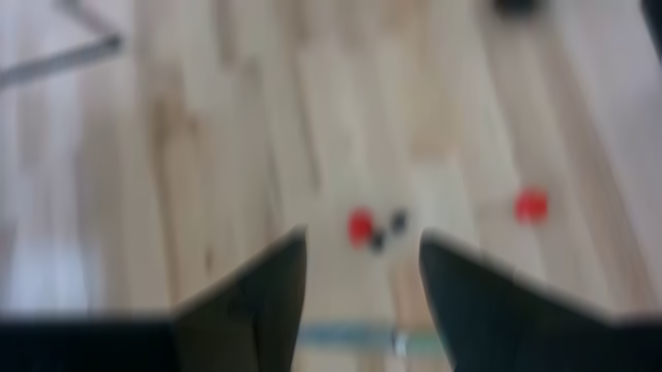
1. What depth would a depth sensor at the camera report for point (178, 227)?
344 millimeters
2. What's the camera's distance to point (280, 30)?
357 millimeters
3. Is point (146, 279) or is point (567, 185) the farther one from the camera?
Point (146, 279)
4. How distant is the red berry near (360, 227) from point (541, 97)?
205 millimeters
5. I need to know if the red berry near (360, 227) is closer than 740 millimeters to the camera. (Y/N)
Y
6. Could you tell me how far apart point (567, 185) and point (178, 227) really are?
371 millimeters
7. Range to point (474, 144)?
309 millimeters
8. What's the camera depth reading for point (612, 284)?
275 millimeters
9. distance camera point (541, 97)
305 millimeters
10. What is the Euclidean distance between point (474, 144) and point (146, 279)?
351 millimeters
